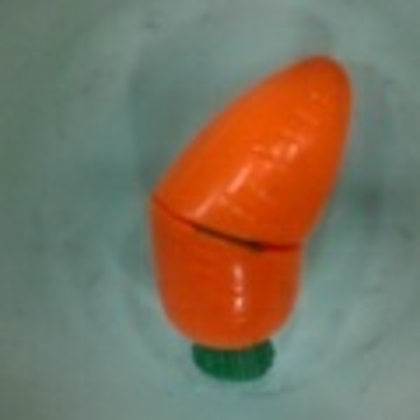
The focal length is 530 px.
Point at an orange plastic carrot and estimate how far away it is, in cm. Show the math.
Pixel: (232, 218)
Endpoints: (193, 341), (281, 71)
Size in the image = √((281 − 193)² + (341 − 71)²) = 284 px
Physical size ≈ 6.2 cm
Distance from the camera = focal length × physical size ÷ size in the image = 530 × 6.2 ÷ 284 = 11.6 cm
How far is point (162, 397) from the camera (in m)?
0.136
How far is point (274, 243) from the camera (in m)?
0.108
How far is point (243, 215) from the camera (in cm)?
10.6
